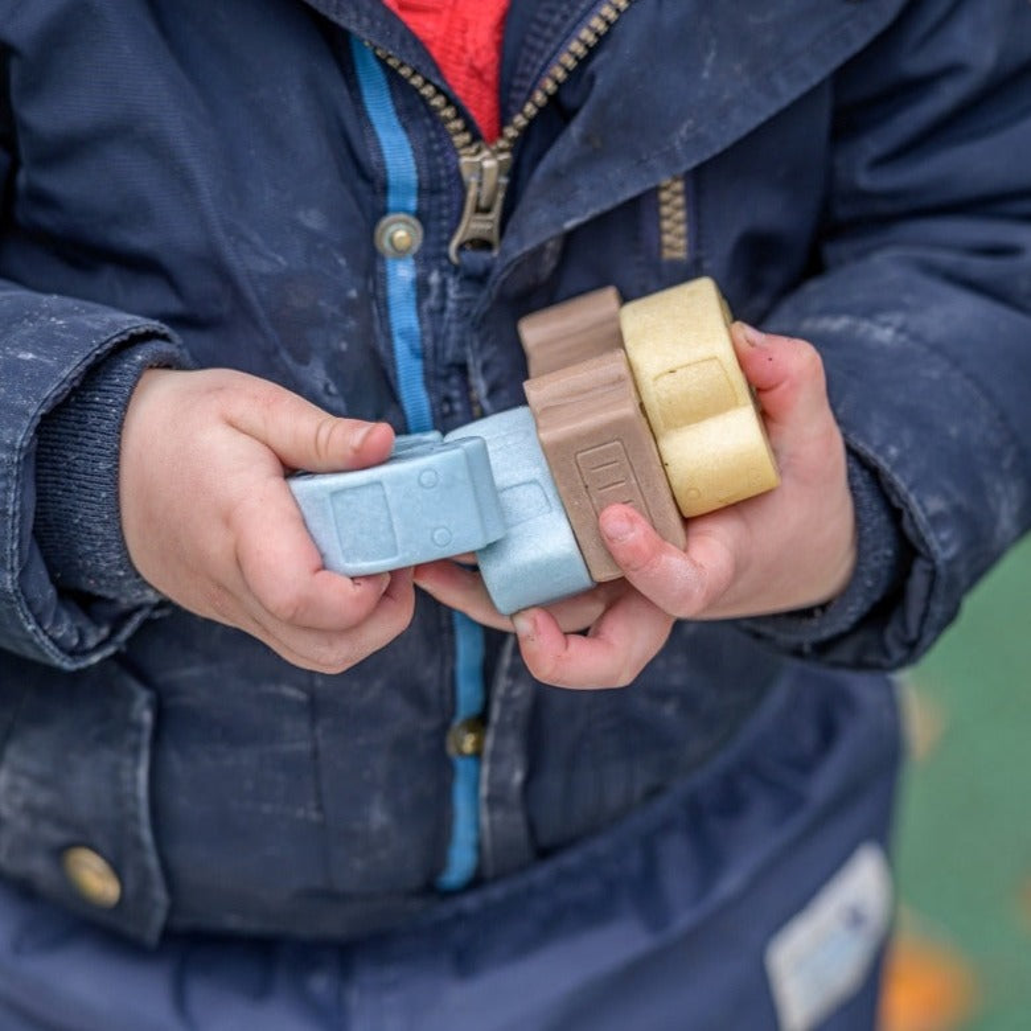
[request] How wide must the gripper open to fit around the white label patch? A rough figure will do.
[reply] Approx. 3 cm
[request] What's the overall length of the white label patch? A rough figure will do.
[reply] Approx. 6 cm
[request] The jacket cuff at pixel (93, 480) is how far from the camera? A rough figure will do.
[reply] Approx. 52 cm
